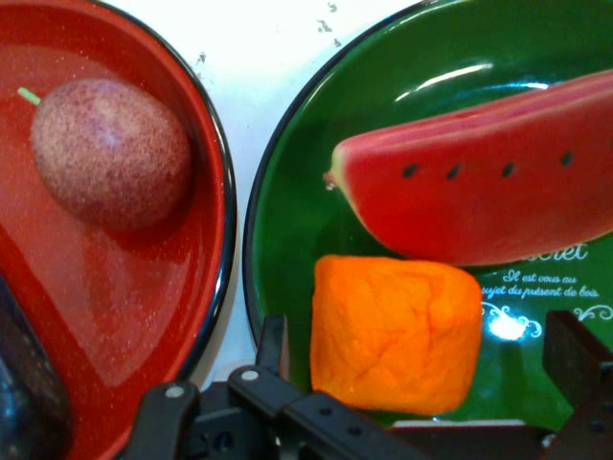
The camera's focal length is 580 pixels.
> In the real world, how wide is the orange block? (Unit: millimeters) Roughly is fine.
About 56 millimetres
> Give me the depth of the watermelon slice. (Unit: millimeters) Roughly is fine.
About 195 millimetres
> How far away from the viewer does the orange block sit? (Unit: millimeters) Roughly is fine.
About 184 millimetres
